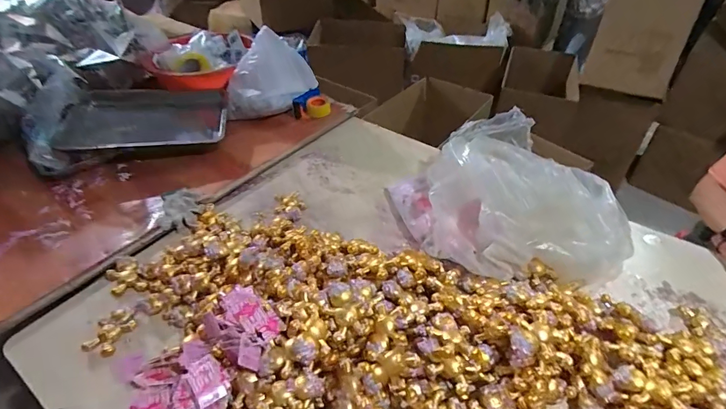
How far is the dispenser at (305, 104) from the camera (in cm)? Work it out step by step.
Edges: (292, 103), (330, 103)
Physical size: about 14.4 cm
Size in the image = 330 - 292 = 38 px
Focal length: about 390 px
Distance = focal length * physical size / size in the image = 390 * 14.4 / 38 = 147.8 cm
